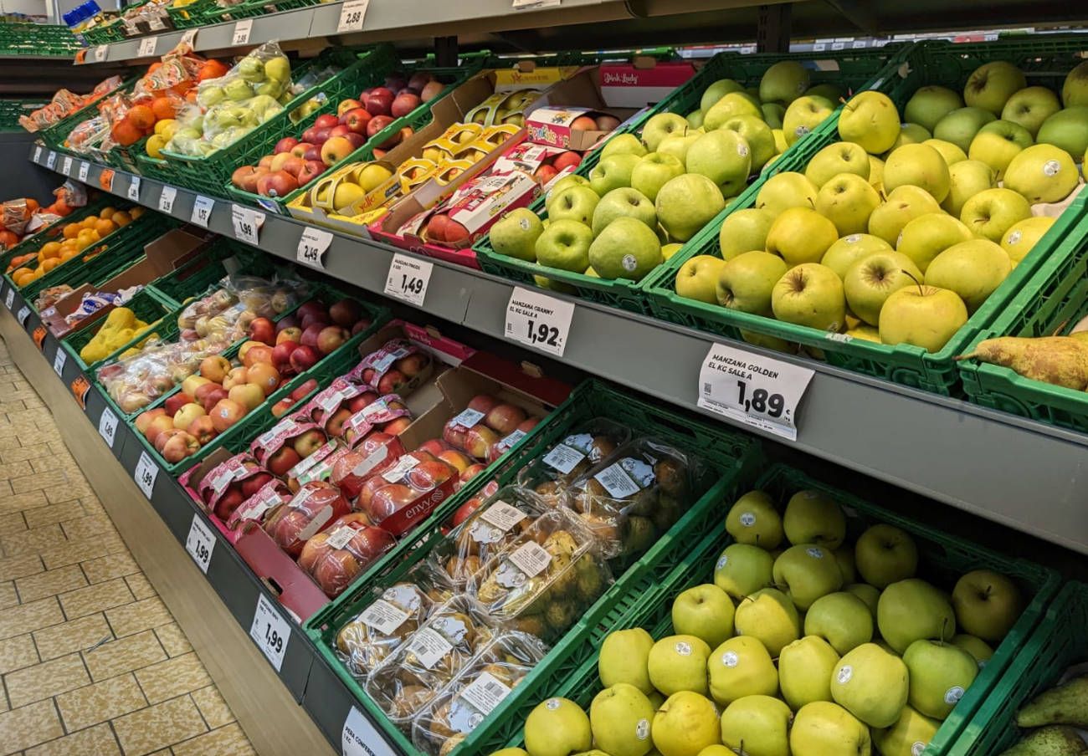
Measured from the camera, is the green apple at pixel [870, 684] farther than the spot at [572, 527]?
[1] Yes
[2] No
2
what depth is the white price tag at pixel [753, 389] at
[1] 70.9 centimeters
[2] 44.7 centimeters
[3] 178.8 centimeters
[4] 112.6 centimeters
4
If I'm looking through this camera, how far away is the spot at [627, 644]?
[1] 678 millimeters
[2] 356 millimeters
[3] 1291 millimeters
3
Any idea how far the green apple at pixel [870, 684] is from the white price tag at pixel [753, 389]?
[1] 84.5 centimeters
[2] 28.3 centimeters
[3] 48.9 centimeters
2
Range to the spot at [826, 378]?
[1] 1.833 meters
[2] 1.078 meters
2
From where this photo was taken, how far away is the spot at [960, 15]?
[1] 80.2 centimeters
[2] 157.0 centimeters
2
